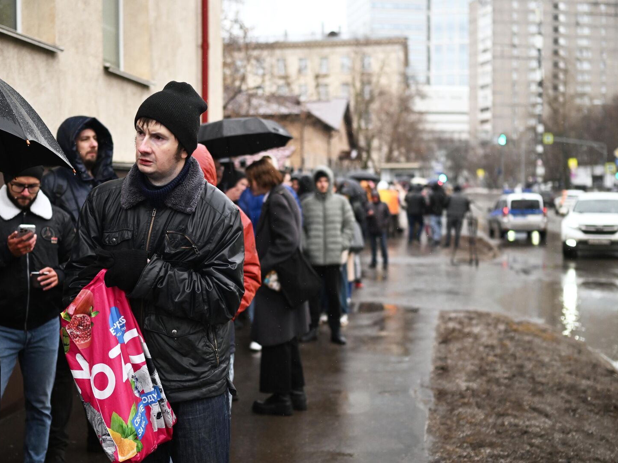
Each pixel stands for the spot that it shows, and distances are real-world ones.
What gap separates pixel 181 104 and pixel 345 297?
7377 mm

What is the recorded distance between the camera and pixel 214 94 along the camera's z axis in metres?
12.7

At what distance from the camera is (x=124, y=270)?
8.71ft

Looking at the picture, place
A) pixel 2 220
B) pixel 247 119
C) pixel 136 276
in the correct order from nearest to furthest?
pixel 136 276 → pixel 2 220 → pixel 247 119

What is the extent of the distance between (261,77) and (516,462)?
2428 centimetres

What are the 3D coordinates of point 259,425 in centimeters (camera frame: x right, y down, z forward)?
(-38, 148, 574)

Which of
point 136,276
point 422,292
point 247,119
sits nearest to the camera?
point 136,276

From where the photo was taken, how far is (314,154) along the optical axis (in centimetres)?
4358

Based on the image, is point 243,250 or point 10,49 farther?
point 10,49

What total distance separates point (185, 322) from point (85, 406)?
481 mm

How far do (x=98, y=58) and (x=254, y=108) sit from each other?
19.3 metres

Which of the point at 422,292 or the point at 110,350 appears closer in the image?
the point at 110,350

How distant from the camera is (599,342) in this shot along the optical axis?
9.31 meters

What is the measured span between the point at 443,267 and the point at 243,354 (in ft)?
33.1

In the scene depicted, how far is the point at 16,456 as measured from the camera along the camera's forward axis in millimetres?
4881

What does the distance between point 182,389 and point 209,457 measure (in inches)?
11.9

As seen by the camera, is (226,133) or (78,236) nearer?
(78,236)

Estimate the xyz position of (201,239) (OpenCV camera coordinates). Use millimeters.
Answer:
(-413, 30, 2880)

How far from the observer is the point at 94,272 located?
2.76m

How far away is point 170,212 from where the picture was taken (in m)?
2.88

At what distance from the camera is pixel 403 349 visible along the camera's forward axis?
28.0 ft

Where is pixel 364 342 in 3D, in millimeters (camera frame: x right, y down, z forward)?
(649, 1313, 8885)

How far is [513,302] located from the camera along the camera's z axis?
12.4 m
